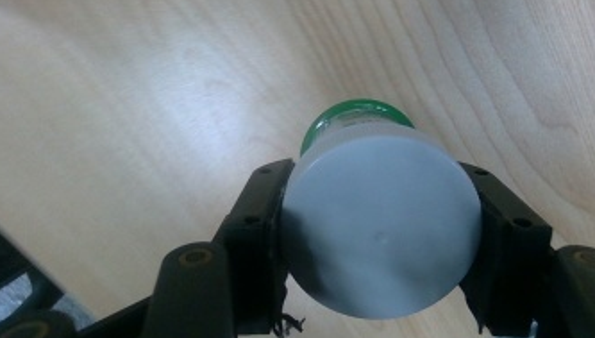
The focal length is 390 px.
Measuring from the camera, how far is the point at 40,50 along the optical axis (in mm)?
170

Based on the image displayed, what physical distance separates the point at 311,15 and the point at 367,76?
3.4cm

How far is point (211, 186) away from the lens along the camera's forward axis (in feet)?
0.613

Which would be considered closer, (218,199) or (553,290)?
(553,290)

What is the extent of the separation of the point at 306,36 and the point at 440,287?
4.78 inches

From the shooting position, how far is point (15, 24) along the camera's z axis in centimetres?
16.7

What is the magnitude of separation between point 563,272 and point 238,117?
14.0 centimetres

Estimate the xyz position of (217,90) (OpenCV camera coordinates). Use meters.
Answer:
(-0.034, -0.034, 0.173)

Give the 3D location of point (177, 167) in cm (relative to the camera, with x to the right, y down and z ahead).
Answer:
(-5.5, -0.1, 18.4)

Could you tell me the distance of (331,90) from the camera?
0.171m

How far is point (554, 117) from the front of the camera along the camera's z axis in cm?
17.1

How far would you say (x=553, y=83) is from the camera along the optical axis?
0.545ft

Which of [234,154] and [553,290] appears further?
[234,154]

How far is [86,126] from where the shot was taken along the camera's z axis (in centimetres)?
17.9

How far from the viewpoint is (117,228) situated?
0.637ft

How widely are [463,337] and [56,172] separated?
22.6 centimetres

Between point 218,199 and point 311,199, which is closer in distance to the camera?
point 311,199

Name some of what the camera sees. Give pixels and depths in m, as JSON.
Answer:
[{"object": "small bottle", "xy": [379, 229], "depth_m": 0.075}]
